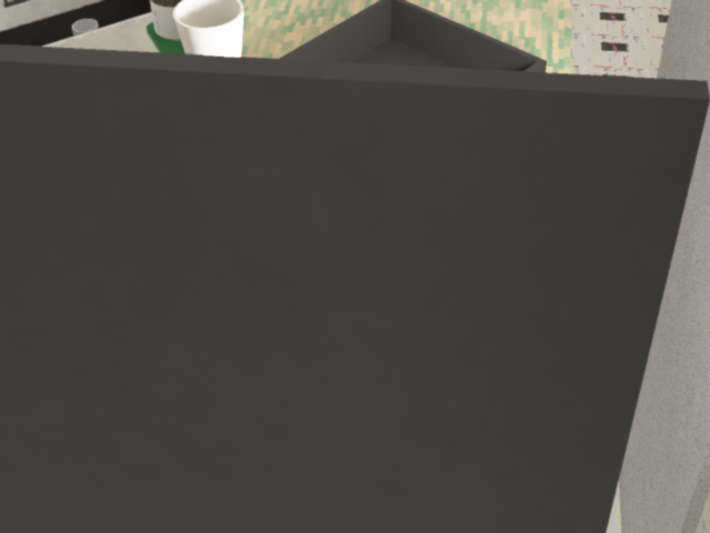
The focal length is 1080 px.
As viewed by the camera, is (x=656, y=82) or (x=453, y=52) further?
(x=453, y=52)

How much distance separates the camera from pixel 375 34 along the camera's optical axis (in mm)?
1721

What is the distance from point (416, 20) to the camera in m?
1.693

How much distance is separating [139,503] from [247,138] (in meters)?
0.465

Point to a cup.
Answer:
[209,18]

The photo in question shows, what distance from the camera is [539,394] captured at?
84.9 cm

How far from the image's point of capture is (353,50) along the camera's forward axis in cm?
169.6

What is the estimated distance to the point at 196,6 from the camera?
1244mm

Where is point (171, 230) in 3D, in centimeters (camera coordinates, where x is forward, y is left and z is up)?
(78.3, 13.3, 2.6)

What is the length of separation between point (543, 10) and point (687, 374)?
64.6 cm

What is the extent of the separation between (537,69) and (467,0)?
0.343 meters

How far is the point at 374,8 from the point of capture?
1687 mm

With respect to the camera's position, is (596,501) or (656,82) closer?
(656,82)

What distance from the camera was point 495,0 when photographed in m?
1.841

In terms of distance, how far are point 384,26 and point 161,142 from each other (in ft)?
3.470

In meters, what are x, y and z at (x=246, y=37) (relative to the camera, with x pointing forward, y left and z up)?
(1.775, 0.178, 0.376)

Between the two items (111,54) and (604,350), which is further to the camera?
(604,350)

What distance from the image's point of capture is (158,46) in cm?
131.3
